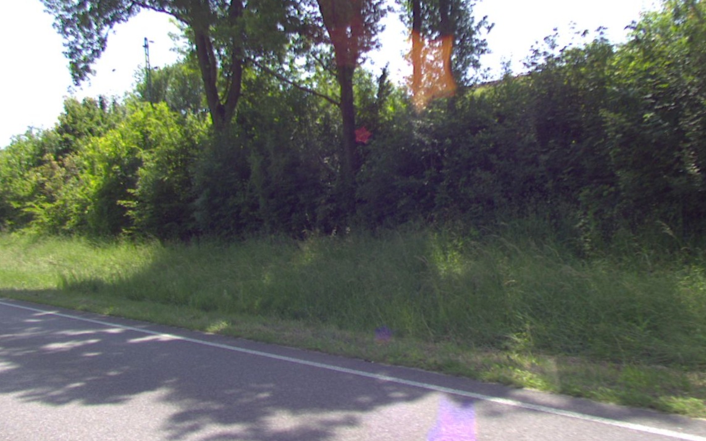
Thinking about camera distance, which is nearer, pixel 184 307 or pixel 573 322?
pixel 573 322

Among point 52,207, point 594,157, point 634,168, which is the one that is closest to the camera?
point 634,168

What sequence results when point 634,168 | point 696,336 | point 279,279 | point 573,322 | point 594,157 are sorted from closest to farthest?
point 696,336
point 573,322
point 634,168
point 594,157
point 279,279

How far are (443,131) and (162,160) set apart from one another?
13.6 meters

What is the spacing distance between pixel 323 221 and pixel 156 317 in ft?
27.3

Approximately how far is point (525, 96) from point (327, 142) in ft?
30.4

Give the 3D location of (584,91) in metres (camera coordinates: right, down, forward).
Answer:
(5.49, -2.98, 14.47)

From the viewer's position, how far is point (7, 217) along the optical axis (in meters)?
36.9

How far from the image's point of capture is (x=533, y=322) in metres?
8.43

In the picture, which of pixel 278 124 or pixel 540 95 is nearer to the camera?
pixel 540 95

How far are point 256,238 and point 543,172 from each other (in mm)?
10276

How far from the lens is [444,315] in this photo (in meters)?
9.72

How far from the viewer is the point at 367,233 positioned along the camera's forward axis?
14669 millimetres

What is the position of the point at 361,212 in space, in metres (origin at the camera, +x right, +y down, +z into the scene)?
(0.23, -0.23, 17.47)

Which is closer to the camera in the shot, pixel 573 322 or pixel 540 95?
pixel 573 322

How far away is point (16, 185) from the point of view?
120 feet

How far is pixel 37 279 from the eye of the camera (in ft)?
64.9

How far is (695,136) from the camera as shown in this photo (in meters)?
10.2

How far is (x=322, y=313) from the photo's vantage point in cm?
1137

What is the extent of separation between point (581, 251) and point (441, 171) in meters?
5.21

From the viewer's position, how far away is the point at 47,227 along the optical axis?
32201 mm

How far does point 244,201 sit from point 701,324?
1552cm

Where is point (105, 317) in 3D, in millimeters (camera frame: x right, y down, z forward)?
(-4577, 1755, 11529)
